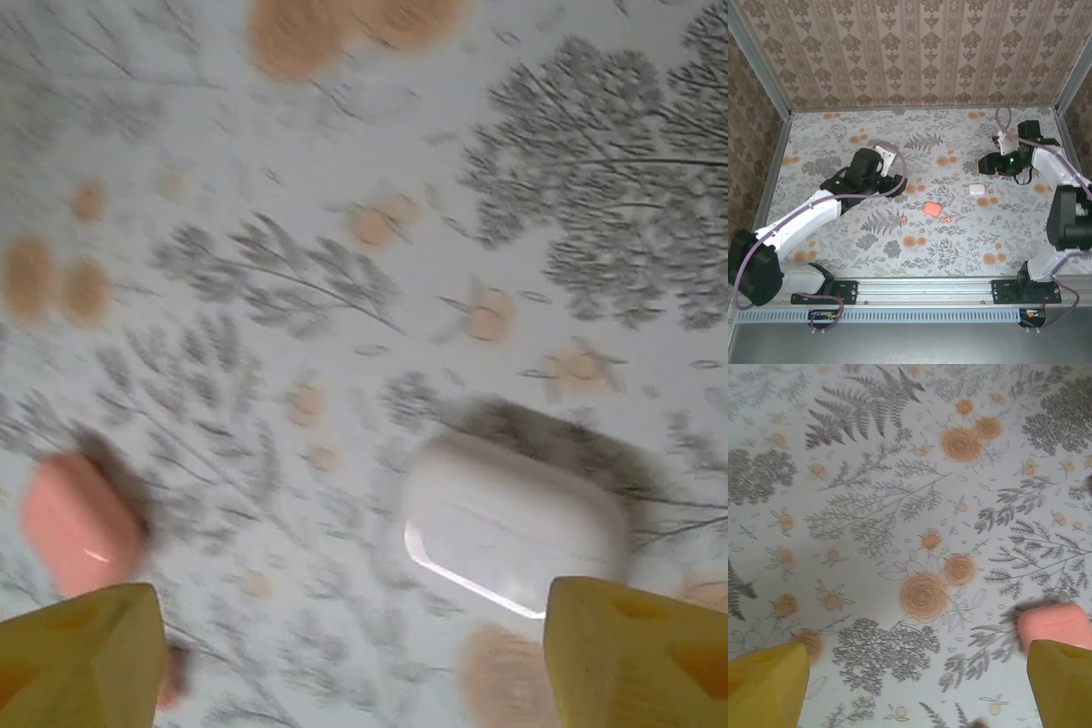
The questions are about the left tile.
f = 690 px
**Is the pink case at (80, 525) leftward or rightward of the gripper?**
left

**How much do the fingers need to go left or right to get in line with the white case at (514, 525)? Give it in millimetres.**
41 millimeters to the right

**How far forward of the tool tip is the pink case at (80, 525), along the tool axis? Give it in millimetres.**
138 millimeters

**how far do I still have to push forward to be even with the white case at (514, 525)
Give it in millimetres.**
66 millimeters

